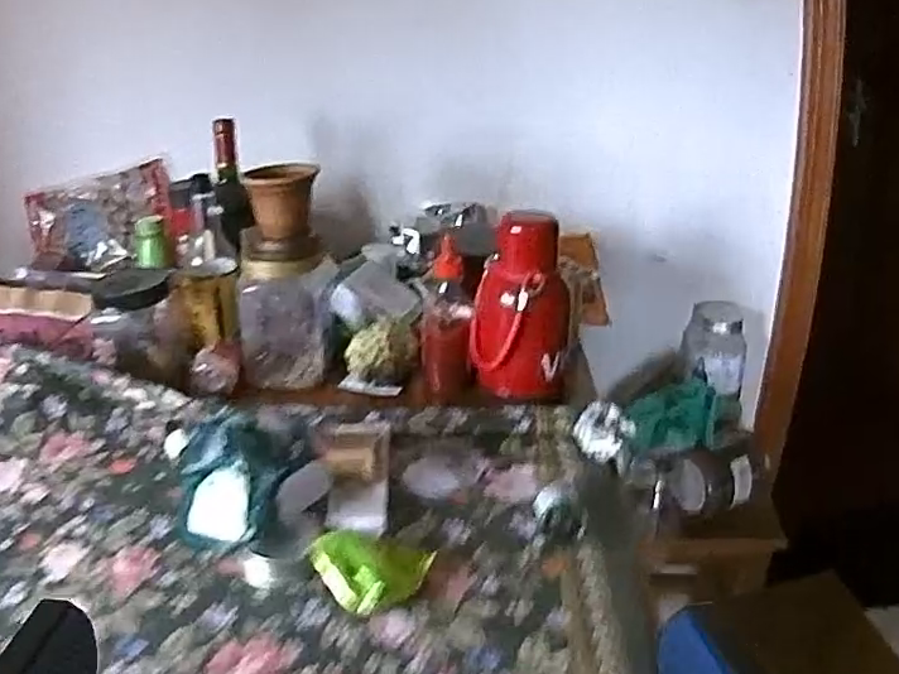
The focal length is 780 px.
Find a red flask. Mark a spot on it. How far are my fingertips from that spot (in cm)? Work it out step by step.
Where the fingertips would meet: at (376, 623), depth ≈ 12.9 cm
Red flask: at (523, 299), depth ≈ 74.4 cm
Ahead = object depth − fingertip depth = 74.4 − 12.9 = 61.5 cm
Right of the fingertips ≈ 14.8 cm
Down from the fingertips ≈ -14.3 cm
Straight-line distance = √(ahead² + right² + down²) = √(61.5² + 14.8² + (-14.3)²) = 64.9 cm
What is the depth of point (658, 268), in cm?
108.1
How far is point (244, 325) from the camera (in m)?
0.862
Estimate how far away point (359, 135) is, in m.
1.033
